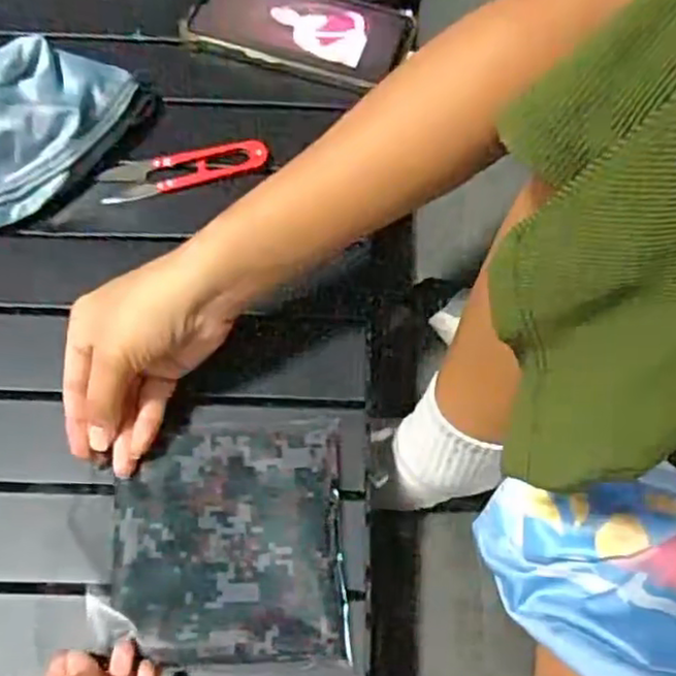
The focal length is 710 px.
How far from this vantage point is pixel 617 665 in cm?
35.4

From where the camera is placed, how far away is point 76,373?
39.6cm

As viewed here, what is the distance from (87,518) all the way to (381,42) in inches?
16.09

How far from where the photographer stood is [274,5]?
1.891 ft

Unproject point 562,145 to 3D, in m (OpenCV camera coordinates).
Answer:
(0.069, -0.057, 0.227)

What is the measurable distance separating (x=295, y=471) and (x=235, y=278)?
0.376 feet

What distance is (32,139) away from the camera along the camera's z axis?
48.3cm

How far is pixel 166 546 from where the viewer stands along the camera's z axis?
14.66 inches

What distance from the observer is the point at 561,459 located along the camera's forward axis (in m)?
0.307

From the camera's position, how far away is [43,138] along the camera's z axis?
0.485 m

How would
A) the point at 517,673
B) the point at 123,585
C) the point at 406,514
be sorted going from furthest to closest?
the point at 406,514
the point at 517,673
the point at 123,585

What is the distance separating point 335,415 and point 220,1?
334 millimetres

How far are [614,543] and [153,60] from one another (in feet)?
1.530

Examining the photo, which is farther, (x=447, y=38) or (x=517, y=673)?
(x=517, y=673)

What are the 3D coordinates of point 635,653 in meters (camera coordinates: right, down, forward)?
(0.159, 0.170, 0.356)

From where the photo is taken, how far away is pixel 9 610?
0.374 metres

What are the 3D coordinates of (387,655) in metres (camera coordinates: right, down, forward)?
(0.033, 0.213, 0.443)

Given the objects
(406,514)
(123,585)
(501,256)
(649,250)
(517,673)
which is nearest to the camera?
(649,250)

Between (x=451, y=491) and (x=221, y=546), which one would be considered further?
(x=451, y=491)

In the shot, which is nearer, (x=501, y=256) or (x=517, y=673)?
(x=501, y=256)

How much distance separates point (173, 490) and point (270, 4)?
1.269 feet

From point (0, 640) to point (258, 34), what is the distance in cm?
45.0

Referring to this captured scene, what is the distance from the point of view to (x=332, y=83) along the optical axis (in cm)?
54.9
